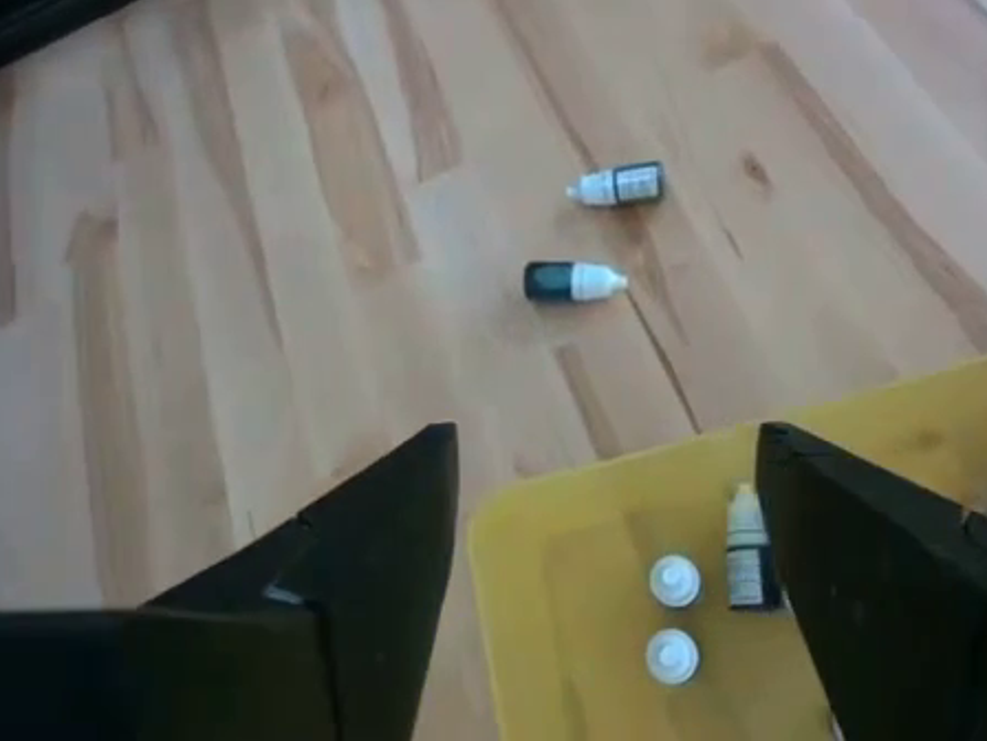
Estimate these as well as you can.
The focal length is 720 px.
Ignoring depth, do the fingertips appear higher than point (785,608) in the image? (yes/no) Yes.
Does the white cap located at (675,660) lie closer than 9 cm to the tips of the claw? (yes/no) no
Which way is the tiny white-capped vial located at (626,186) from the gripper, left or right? Right, judging by the image.
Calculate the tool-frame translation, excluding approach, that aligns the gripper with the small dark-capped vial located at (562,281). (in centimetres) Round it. Shift 1 cm left and 4 cm down.
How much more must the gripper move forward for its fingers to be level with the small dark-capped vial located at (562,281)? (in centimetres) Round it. Roughly 23 cm ahead of the tips.
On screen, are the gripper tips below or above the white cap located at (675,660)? The gripper tips appear above the white cap located at (675,660) in the photo.
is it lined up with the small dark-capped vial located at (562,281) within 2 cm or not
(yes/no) no
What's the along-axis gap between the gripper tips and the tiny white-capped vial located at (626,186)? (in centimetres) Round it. 26 cm forward.
